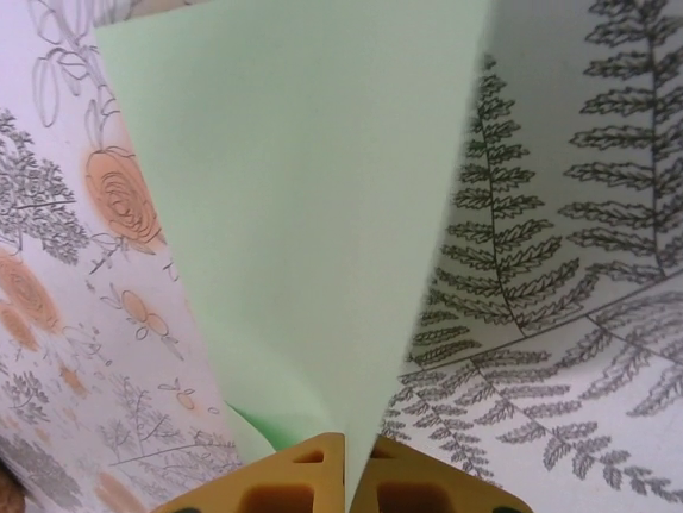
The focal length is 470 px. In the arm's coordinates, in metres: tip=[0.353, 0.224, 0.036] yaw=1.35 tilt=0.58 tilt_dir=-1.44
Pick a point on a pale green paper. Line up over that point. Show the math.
Pale green paper: at (295, 125)
Going straight down, the gripper lands at: (395, 382)
Error right in the picture ≈ -0.023 m
Error up in the picture ≈ 0.055 m
Picture right, in the arm's axes = (cos(yaw), sin(yaw)) = (cos(1.35), sin(1.35)) = (0.219, 0.976)
Picture up, in the arm's axes = (-sin(yaw), cos(yaw)) = (-0.976, 0.219)
Move = error right × picture right + error up × picture up = -0.023 × (0.219, 0.976) + 0.055 × (-0.976, 0.219) = (-0.059, -0.010) m
Target = tip + move = (0.353, 0.224) + (-0.059, -0.010) = (0.294, 0.214) m
Distance to move = √((-0.059)² + (-0.010)²) = 0.060 m
Lined up before moving (within 0.02 m)? 0.060 ≥ 0.02, so no
